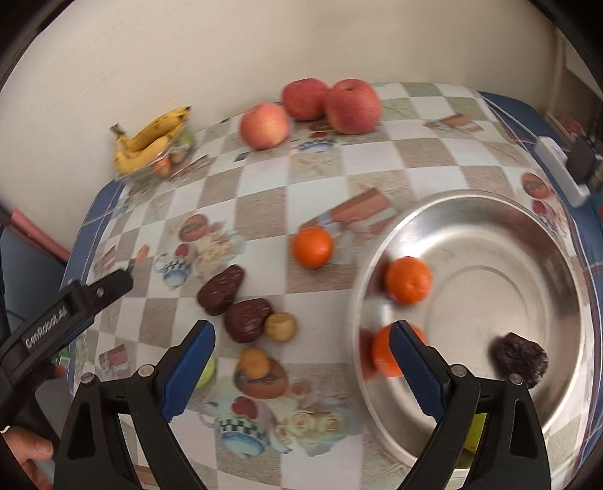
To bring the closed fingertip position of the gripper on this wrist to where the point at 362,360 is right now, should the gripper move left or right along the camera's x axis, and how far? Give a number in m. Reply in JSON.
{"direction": "right", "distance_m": 0.040}

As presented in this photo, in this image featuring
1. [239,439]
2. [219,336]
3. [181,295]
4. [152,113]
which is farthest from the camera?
[152,113]

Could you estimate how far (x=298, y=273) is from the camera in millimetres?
208

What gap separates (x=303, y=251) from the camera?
0.186 m

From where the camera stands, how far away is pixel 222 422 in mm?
162

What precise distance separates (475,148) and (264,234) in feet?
0.914

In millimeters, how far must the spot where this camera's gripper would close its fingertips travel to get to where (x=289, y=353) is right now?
65

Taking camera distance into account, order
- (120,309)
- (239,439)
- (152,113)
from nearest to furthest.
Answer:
(239,439) → (120,309) → (152,113)

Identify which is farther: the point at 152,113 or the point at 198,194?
the point at 152,113

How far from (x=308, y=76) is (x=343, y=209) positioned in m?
0.300

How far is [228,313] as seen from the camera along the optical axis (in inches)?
7.12

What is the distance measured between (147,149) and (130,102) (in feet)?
0.531

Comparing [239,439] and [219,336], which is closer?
[239,439]

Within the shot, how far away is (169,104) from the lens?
343 mm

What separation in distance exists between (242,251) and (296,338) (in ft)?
0.349

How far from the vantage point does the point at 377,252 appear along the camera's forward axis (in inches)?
6.37

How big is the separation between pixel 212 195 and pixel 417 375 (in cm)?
29.8

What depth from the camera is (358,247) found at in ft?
0.661

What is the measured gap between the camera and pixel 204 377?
16.9 centimetres

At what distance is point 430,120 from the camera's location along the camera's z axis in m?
0.253

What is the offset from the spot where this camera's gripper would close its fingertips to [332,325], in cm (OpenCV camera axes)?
(2.4, 1.7, 5.1)

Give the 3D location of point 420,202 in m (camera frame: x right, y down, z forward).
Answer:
(0.098, -0.046, 0.167)

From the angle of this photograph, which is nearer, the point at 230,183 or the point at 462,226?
the point at 462,226

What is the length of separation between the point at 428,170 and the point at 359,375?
0.682 feet

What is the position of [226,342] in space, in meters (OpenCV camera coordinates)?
(-0.069, 0.077, 0.197)

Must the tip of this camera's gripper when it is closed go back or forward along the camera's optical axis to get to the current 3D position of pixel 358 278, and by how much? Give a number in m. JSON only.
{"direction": "forward", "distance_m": 0.029}

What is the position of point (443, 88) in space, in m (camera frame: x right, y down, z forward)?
(0.247, -0.297, 0.260)
